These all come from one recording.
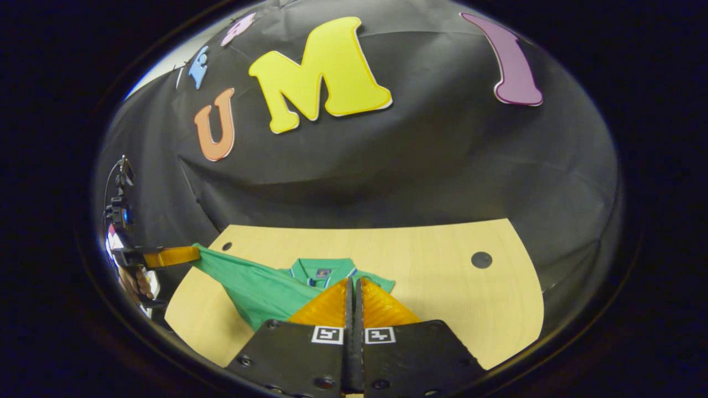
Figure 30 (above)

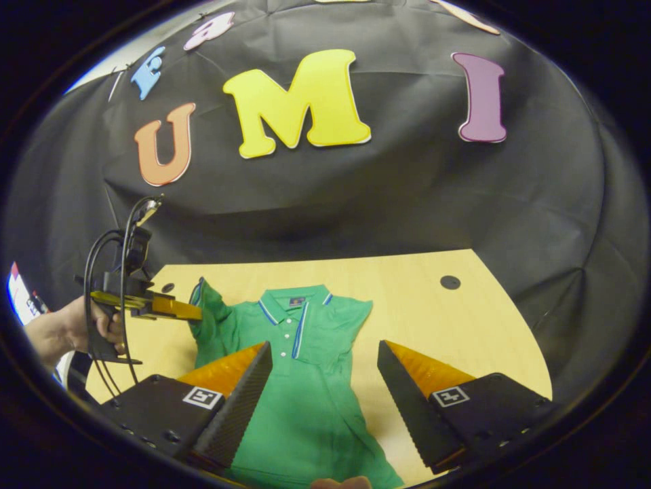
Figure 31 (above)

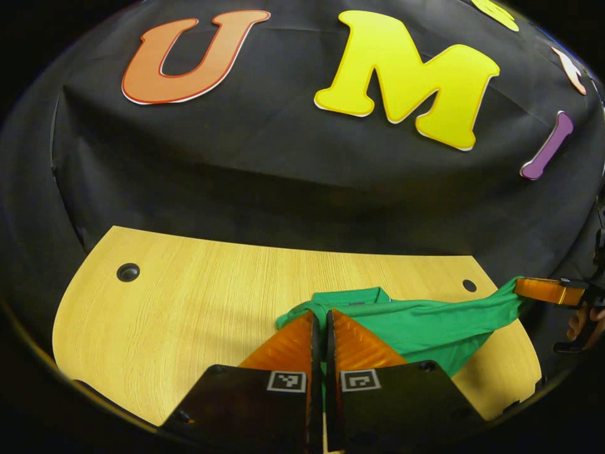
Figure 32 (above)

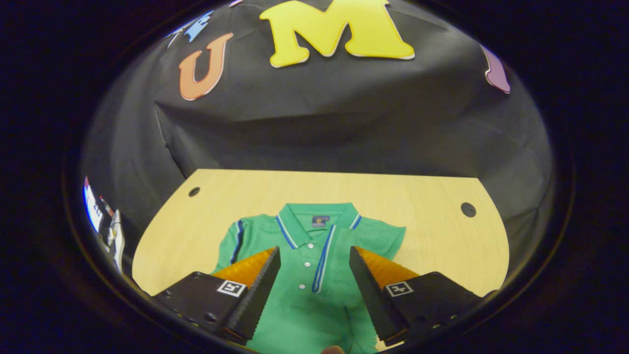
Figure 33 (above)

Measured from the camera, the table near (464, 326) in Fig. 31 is thirty-five centimetres away.
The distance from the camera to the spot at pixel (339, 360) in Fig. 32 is eight centimetres.
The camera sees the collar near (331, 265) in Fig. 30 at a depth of forty-one centimetres.
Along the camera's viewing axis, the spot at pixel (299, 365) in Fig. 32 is eight centimetres out.
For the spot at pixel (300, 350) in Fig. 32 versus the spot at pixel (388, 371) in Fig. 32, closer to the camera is the spot at pixel (388, 371) in Fig. 32.
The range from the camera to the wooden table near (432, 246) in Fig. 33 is twenty-two centimetres.
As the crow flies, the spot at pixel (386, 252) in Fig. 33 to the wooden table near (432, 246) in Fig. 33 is eleven centimetres.
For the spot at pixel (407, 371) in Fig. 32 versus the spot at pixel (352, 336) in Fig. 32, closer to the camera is the spot at pixel (407, 371) in Fig. 32.
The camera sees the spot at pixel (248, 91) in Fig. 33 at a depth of thirty-five centimetres.
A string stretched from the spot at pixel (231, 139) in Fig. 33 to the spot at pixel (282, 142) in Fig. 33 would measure twenty-one centimetres.
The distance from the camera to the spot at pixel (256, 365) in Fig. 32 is eight centimetres.
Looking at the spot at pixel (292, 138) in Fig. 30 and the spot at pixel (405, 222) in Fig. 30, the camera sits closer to the spot at pixel (292, 138) in Fig. 30.
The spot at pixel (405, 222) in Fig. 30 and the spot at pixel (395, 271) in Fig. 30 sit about nineteen centimetres from each other.
